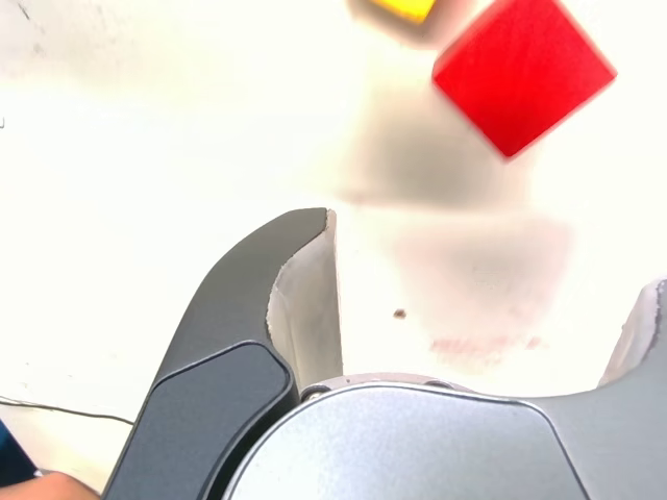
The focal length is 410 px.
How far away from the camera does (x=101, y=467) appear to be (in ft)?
1.64

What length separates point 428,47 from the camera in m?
0.17

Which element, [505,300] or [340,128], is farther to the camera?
[505,300]

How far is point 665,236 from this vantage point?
0.606ft

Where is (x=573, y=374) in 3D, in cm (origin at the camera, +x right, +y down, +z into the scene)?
(14.6, 7.4, 24.2)

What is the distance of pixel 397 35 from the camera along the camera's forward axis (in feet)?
0.55

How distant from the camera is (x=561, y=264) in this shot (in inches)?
8.07

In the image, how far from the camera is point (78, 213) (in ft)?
0.88

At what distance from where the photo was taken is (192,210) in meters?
0.24

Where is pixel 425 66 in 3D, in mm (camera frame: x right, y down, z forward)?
(40, -78, 170)

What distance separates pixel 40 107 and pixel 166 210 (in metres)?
0.09

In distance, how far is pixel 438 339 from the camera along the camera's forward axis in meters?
0.25

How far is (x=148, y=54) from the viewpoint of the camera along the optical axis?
19.7cm

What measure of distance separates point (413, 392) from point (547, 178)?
161 mm

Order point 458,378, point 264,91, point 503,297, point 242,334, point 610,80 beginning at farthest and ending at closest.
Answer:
point 458,378 → point 503,297 → point 264,91 → point 610,80 → point 242,334

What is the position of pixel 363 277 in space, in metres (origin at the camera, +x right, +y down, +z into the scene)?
(0.019, 0.016, 0.240)

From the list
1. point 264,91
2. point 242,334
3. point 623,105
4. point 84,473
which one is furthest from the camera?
point 84,473

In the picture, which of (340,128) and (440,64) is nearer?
(440,64)

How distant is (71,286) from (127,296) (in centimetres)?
5.1

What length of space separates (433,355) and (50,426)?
1.530 ft

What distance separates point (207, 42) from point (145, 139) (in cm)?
6.8

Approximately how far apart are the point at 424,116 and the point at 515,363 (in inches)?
6.36

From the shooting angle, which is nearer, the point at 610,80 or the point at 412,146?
the point at 610,80
